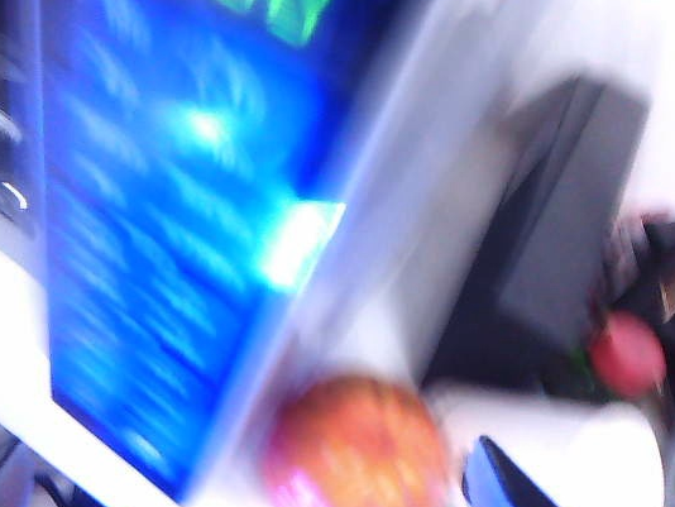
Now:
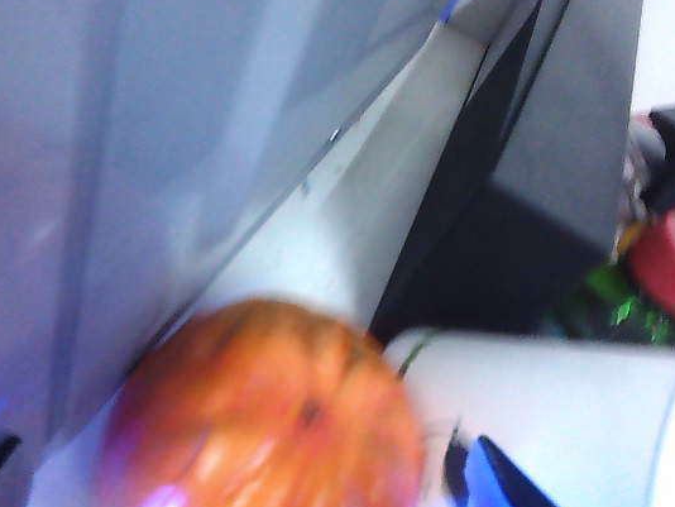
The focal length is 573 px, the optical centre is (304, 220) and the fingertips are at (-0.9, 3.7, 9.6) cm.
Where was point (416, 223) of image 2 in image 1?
[456, 309]
